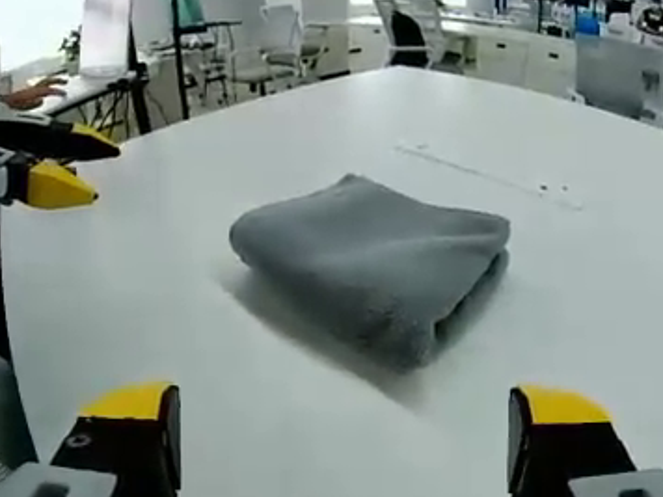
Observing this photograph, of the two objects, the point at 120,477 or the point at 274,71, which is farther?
the point at 274,71

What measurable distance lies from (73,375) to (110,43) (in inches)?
30.19

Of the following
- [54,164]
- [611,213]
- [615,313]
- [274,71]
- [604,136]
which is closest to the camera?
[54,164]

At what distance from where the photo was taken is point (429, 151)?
1.852 ft

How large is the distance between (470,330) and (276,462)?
0.17 m

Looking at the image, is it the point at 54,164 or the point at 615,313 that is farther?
the point at 615,313

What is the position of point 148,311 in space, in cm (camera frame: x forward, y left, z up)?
(31.3, 15.9, -5.7)

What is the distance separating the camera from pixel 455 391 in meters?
0.24

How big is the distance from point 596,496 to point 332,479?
0.17 m

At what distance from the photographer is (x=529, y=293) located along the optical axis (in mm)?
307

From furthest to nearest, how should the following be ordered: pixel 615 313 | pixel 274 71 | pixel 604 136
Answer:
pixel 274 71, pixel 604 136, pixel 615 313

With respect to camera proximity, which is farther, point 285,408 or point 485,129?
point 485,129

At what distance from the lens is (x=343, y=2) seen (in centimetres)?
418.5

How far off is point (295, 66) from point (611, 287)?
3.31 metres

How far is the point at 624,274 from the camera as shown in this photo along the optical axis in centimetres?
31.0

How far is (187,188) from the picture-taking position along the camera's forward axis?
19.86 inches

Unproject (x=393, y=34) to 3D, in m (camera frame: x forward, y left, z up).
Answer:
(2.387, -0.431, 1.463)

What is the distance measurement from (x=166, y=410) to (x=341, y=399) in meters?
0.17

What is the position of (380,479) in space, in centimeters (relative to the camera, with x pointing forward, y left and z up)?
(19.4, -2.7, -13.2)

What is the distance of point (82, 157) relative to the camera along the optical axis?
264 millimetres

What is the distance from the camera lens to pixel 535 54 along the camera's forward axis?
2192 mm

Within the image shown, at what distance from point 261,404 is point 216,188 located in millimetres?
330

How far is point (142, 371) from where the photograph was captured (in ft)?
0.85
